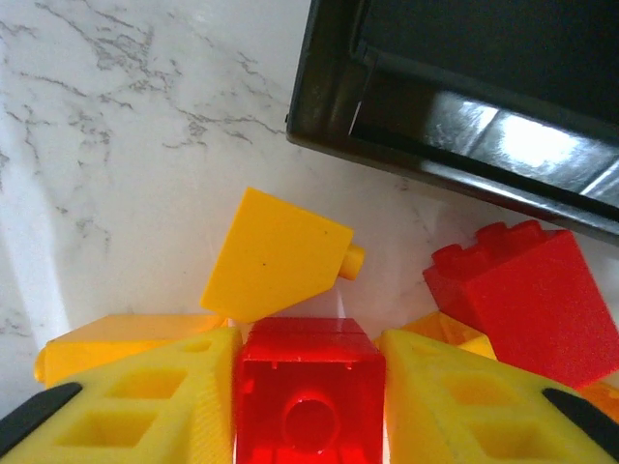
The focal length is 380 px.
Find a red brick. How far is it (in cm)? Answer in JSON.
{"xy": [309, 396], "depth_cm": 7.7}
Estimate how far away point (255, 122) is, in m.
0.124
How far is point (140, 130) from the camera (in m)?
0.122
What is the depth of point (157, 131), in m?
0.122
